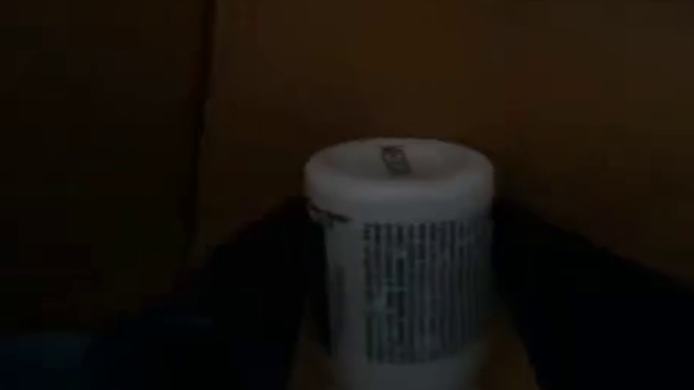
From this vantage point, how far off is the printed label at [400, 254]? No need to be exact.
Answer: 9 cm
